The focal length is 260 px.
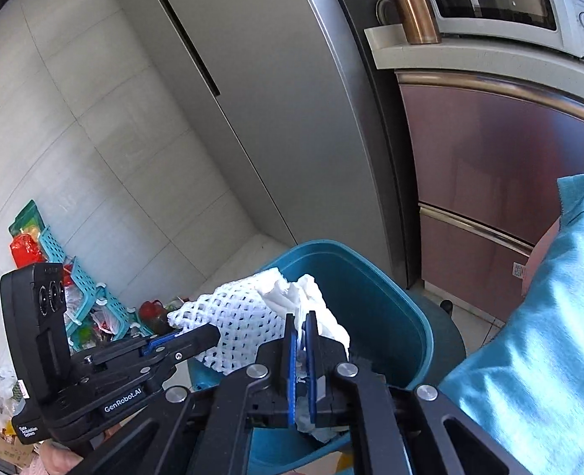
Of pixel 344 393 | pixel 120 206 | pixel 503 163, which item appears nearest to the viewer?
pixel 344 393

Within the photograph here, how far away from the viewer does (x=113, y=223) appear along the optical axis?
3.322 ft

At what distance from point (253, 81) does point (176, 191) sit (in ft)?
2.614

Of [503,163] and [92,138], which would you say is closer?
[503,163]

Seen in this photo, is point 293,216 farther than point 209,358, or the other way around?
point 293,216

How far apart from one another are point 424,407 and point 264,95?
65.6cm

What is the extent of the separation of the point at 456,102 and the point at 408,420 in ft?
1.532

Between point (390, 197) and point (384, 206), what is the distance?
0.029m

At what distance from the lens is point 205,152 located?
118.8 cm

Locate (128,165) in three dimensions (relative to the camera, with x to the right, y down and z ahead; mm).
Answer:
(-751, -343, 981)

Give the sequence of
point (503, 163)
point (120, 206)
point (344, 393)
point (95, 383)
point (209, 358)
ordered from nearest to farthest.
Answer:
point (344, 393), point (95, 383), point (209, 358), point (503, 163), point (120, 206)

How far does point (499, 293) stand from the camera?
1.644 feet

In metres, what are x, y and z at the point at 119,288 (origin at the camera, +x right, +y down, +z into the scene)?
(-0.895, 0.246, 1.100)

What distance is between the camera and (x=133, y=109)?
35.59 inches

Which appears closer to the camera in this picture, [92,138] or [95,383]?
[95,383]

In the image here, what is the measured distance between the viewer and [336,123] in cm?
47.7

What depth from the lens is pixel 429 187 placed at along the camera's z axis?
519mm

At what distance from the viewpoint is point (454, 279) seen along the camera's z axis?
627mm

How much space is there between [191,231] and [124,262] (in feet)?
1.298

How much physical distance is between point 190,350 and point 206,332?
0.76 inches

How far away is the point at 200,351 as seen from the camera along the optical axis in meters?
0.167

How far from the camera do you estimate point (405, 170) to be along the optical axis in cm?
55.5

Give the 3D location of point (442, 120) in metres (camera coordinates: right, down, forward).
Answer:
(0.272, -0.221, 0.379)
